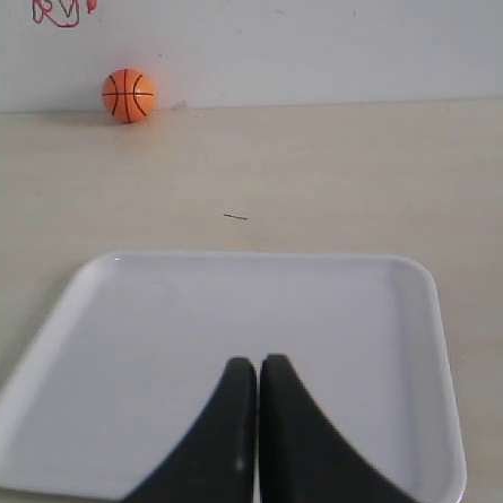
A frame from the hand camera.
Which half of the photo should I crop off to remove the orange ball, left or right? -> left
Which side of centre, right or left, is the only one the part of the white tray located at <120, 370> is absent from? -> right
Where would you grab the white tray located at <120, 370>, its right or left side, to pull it out toward the nearest side edge of the image? -> left
